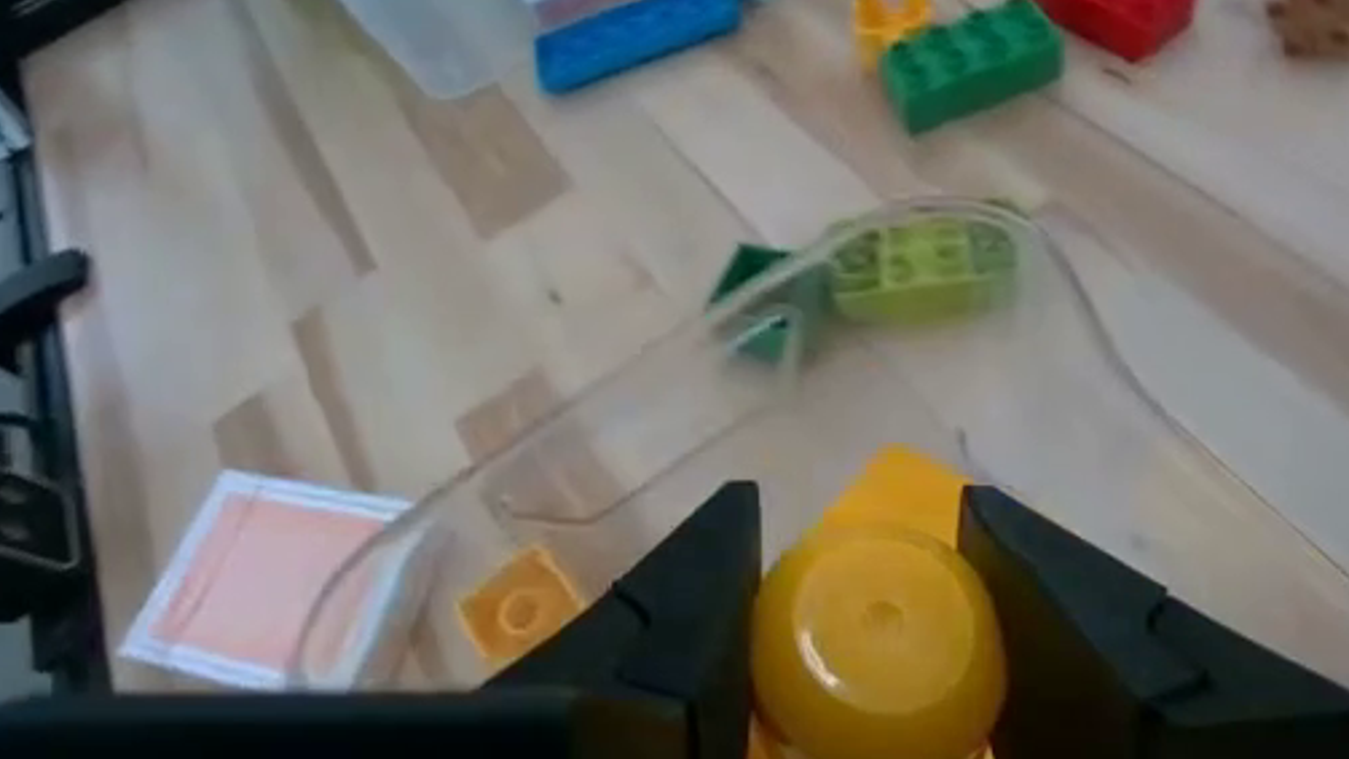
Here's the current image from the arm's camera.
Longest visible extent of the green brick seen at (985, 57) (inches)?
=> I make the green brick seen at (985, 57) about 2.6 inches.
Edge to edge, how wide is the green brick seen at (985, 57) (inches)?
=> Around 1.4 inches, I'd say.
Between the green brick seen at (985, 57) and the blue brick seen at (653, 28), which is nearer the lens?
=> It looks like the green brick is nearer.
How far apart, point to point, are the blue brick seen at (653, 28) and the green brick seen at (985, 57) (inches)?
=> roughly 6.4 inches
